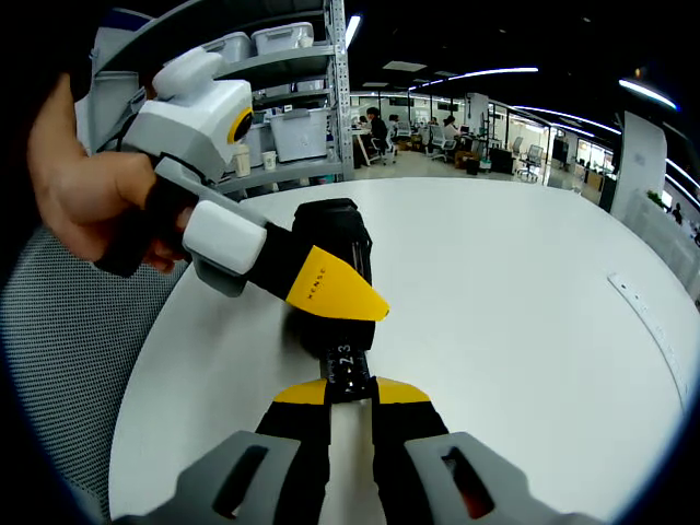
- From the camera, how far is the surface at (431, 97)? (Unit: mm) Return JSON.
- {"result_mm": 4577}
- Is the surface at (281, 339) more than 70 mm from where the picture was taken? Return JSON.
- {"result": true}
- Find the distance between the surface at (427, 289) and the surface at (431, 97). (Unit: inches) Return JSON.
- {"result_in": 260.3}
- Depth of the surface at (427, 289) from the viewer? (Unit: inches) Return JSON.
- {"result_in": 7.7}
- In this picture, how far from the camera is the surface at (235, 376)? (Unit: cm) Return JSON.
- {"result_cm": 13.3}
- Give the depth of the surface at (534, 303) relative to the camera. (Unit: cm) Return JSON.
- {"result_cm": 16.6}
